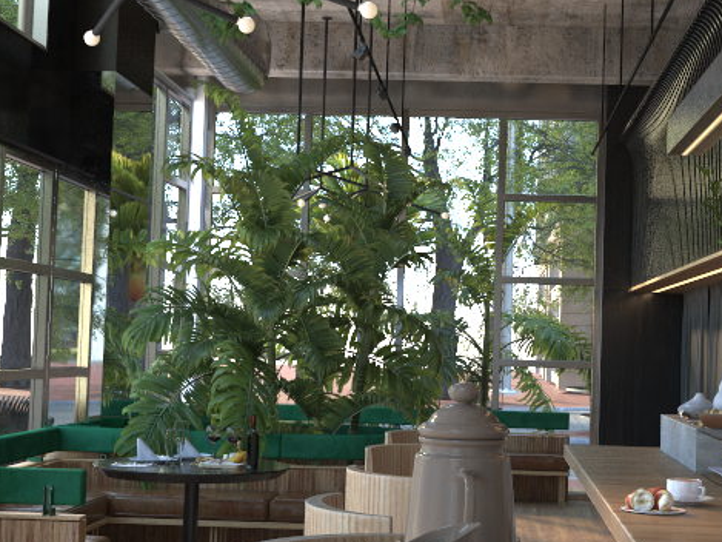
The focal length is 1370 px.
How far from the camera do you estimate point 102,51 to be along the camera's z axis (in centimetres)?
952

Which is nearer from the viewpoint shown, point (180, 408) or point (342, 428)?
point (180, 408)

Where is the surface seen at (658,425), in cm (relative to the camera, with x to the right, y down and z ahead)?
(285, 148, 1295)

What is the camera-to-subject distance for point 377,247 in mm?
9748

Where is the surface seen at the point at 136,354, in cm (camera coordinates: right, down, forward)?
(-166, 62, 1026)

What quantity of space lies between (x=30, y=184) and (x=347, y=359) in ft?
7.90

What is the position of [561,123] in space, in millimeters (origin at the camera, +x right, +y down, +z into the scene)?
(1980, -1456, 13433)

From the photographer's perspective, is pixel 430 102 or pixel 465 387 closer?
pixel 465 387

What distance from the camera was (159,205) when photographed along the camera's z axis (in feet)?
40.9

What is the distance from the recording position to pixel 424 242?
13.5m

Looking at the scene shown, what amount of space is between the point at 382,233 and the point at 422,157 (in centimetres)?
408

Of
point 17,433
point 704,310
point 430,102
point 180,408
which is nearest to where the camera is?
point 17,433

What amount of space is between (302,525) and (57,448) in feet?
5.95

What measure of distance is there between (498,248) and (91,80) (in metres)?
5.12

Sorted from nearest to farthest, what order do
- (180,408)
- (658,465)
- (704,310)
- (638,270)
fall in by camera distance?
(658,465) → (180,408) → (704,310) → (638,270)

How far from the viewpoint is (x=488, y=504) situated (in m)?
1.29

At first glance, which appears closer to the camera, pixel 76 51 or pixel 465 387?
pixel 465 387

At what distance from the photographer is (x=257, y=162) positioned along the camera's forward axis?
10.2m

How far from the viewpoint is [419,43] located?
1273cm

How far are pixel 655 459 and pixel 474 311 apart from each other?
8.20 m

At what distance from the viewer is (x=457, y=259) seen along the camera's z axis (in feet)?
44.2

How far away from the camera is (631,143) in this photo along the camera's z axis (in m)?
12.8

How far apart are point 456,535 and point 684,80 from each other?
876 cm
